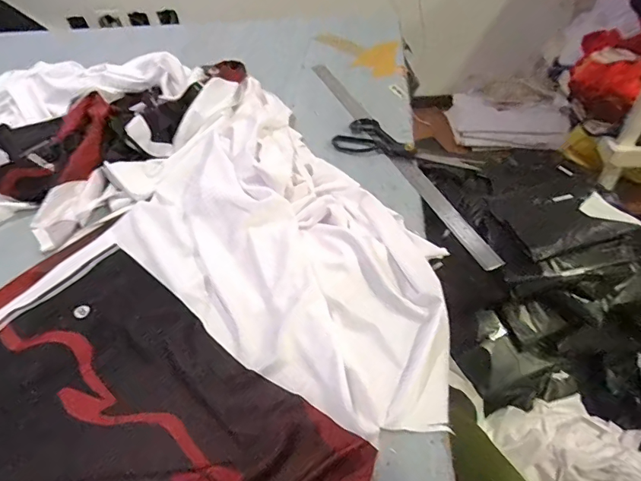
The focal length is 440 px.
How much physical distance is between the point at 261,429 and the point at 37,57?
48.16 inches

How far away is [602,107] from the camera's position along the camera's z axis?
1239 millimetres

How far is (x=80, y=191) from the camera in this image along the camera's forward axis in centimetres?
68.7

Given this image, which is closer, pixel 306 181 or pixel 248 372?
pixel 248 372

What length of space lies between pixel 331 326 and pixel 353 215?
17.4 cm

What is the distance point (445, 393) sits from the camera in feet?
1.481

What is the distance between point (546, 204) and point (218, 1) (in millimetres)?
1646

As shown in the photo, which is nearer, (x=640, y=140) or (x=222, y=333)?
(x=222, y=333)

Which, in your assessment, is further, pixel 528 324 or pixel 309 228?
pixel 528 324

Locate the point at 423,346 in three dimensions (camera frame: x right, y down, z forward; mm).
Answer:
(114, 116, 482)

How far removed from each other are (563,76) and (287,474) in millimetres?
1692

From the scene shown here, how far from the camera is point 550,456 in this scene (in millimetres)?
900

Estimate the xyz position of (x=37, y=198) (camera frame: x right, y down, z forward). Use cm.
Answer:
(-44.3, -6.7, 69.7)

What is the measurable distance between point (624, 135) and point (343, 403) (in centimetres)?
128.4

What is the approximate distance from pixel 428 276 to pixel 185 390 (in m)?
0.304

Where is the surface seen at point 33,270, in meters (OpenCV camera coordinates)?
(-0.395, 0.041, 0.616)

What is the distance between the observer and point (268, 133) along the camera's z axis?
2.326 feet

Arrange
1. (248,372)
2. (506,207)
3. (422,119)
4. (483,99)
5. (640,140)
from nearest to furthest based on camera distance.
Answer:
1. (248,372)
2. (506,207)
3. (640,140)
4. (483,99)
5. (422,119)

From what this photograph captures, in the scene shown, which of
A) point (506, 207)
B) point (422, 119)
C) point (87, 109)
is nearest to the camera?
point (87, 109)

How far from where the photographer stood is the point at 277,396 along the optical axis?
46.3 cm

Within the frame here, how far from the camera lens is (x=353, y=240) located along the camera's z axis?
22.02 inches

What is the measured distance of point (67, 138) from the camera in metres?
0.702

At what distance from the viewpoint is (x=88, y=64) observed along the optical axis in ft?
3.945
